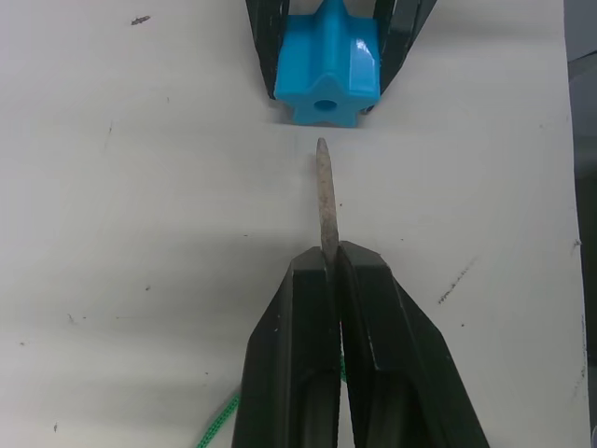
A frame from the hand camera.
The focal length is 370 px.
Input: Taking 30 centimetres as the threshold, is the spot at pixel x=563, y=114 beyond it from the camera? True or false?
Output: False
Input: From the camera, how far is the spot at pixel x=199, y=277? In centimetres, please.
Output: 13 centimetres
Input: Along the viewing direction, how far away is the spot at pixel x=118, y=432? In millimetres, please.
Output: 117 millimetres
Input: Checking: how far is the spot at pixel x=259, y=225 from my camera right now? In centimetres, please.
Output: 13 centimetres
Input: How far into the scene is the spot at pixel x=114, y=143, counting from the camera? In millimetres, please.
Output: 139 millimetres
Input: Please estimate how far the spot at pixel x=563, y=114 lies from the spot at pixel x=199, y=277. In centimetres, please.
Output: 15 centimetres
